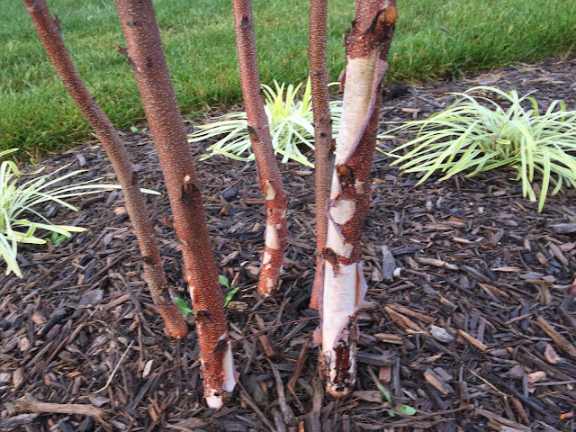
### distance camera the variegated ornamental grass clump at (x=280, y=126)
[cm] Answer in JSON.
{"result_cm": 146.0}

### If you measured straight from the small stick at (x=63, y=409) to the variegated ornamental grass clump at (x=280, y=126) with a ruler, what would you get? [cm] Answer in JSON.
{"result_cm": 79.5}

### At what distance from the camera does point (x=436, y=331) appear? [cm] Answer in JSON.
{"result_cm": 92.6}

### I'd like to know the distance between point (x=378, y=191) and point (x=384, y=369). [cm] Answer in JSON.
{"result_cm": 44.6}

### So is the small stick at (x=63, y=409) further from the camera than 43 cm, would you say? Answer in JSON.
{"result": true}

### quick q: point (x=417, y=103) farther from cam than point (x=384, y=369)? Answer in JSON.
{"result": true}

